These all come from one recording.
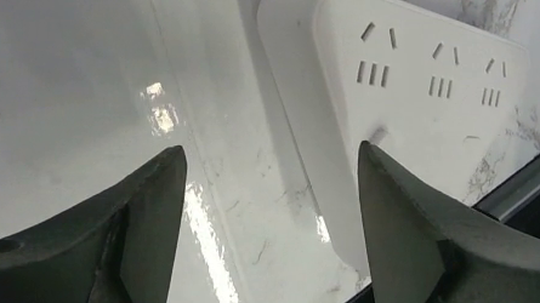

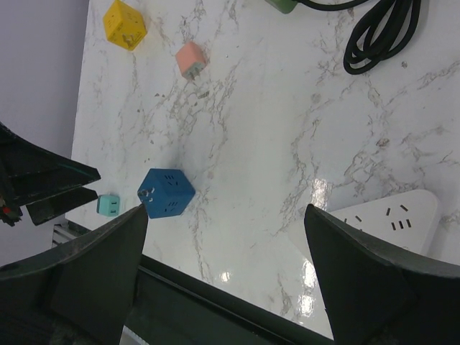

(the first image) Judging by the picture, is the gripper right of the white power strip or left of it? left
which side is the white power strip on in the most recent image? right
